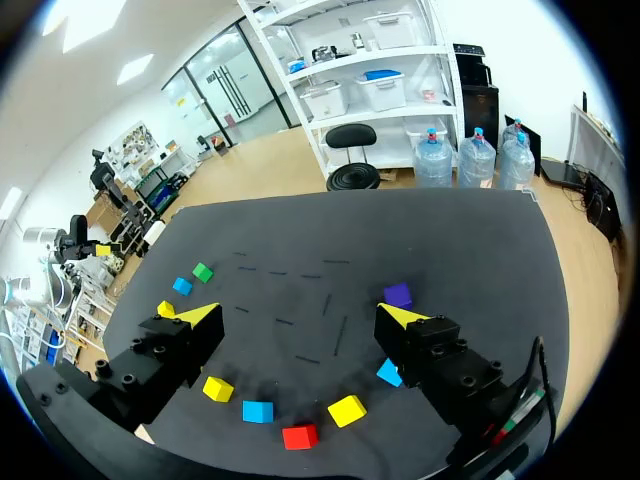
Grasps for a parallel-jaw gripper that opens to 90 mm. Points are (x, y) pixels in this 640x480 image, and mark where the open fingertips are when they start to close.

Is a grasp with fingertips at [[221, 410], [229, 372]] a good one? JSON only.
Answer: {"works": true}

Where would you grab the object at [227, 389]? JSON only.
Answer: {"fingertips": [[214, 375], [233, 406]]}

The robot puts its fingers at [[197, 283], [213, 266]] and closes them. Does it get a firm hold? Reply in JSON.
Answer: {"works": true}

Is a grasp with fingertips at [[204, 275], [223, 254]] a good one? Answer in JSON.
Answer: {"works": false, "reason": "finger_hits_object"}

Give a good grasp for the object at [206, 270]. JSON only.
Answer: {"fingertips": [[198, 283], [211, 267]]}

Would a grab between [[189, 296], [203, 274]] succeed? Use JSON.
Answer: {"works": false, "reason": "misses"}

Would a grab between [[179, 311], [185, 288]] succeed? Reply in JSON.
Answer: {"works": false, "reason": "finger_hits_object"}

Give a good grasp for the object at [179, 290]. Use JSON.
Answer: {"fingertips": [[180, 298], [190, 280]]}

